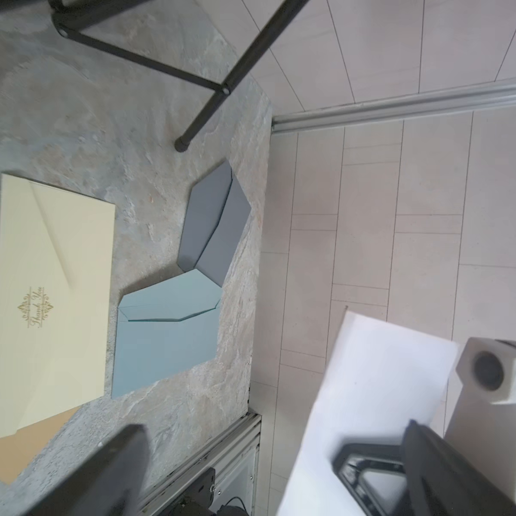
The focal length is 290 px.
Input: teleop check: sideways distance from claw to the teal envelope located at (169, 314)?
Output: Left 0.164m
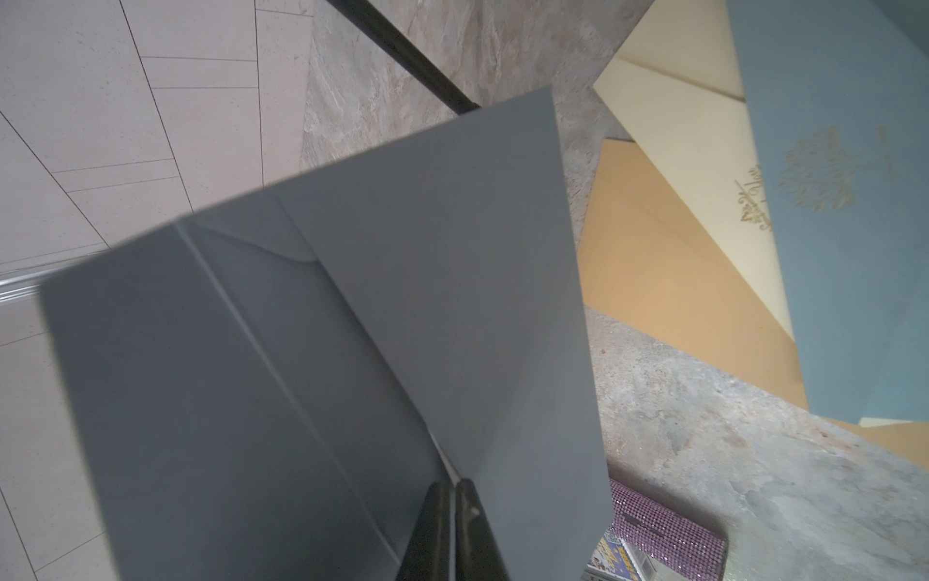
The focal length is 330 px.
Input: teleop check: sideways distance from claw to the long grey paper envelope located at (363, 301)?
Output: Left 0.023m
